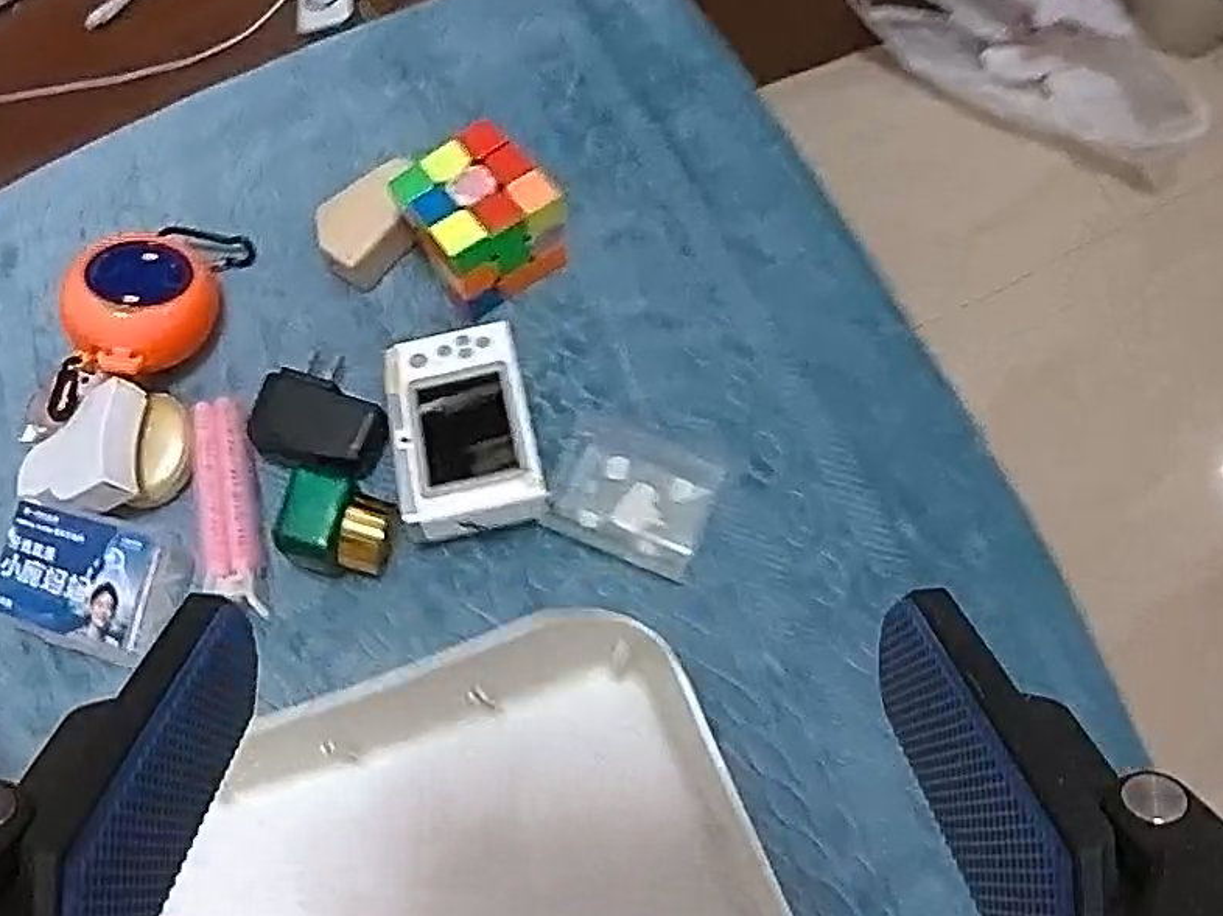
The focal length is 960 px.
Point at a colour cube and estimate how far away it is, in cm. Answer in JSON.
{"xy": [483, 207], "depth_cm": 39.3}
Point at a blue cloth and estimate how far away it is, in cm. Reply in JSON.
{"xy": [716, 305], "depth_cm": 42.1}
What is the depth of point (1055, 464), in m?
1.05
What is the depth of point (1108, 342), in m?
1.11
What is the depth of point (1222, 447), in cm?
102.3
